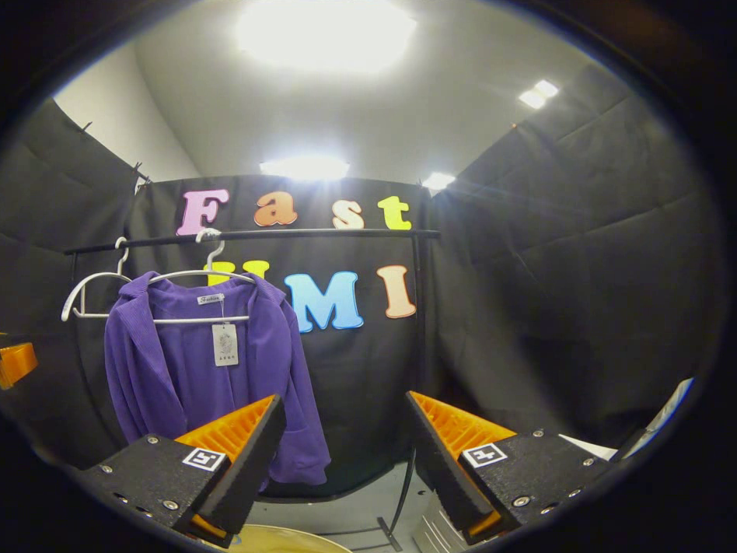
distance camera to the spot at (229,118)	176 centimetres
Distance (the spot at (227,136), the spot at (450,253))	270 centimetres
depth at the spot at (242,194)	118 centimetres
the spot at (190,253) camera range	100 centimetres
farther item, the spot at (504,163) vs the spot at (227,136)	the spot at (227,136)
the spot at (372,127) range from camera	229 centimetres
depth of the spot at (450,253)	122 centimetres
